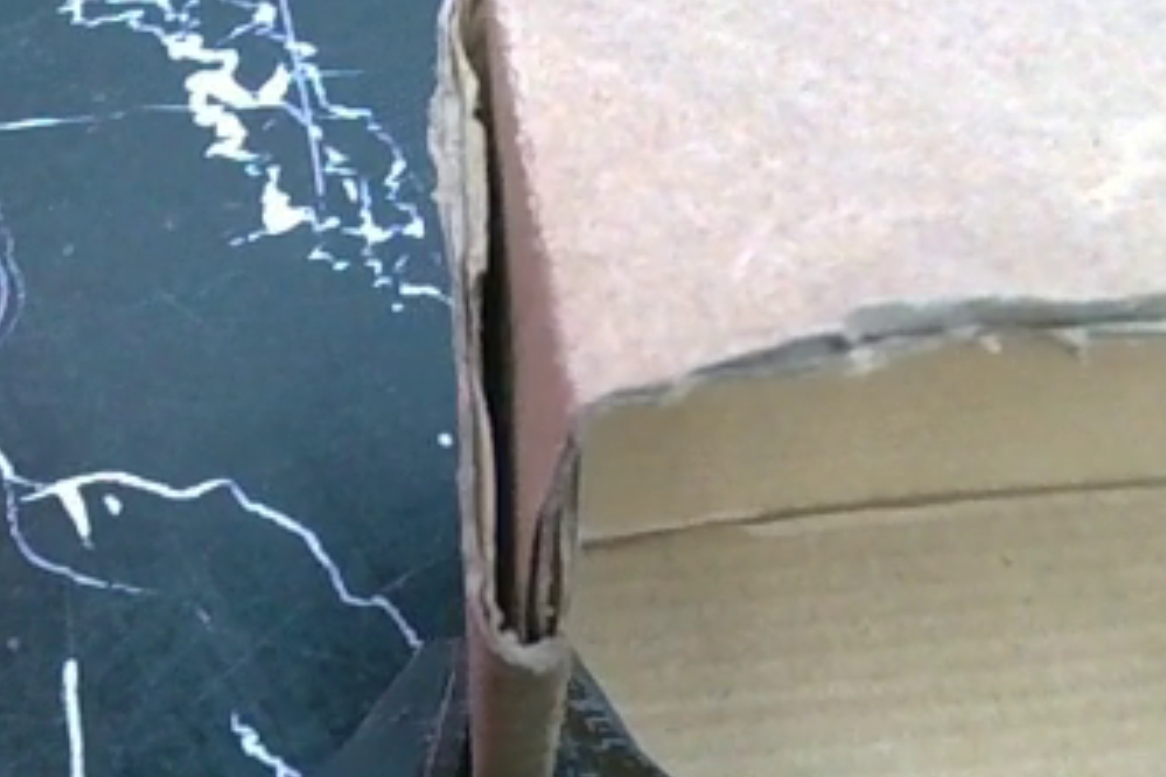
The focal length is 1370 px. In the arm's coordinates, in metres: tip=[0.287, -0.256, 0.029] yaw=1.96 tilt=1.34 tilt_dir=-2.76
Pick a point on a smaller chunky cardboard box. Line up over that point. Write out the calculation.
Smaller chunky cardboard box: at (1136, 603)
Going straight down, the gripper lands at: (498, 679)
Gap right in the picture ≈ 0.079 m
Gap up in the picture ≈ 0.016 m
Picture right, in the arm's axes = (cos(yaw), sin(yaw)) = (cos(1.96), sin(1.96)) = (-0.379, 0.925)
Picture up, in the arm's axes = (-sin(yaw), cos(yaw)) = (-0.925, -0.379)
Move = gap right * picture right + gap up * picture up = 0.079 * (-0.379, 0.925) + 0.016 * (-0.925, -0.379) = (-0.045, 0.067) m
New position = tip + move = (0.287, -0.256) + (-0.045, 0.067) = (0.242, -0.189) m
Distance to move = sqrt((-0.045)^2 + 0.067^2) = 0.081 m
Lined up before moving (within 0.02 m)? 0.081 >= 0.02, so no
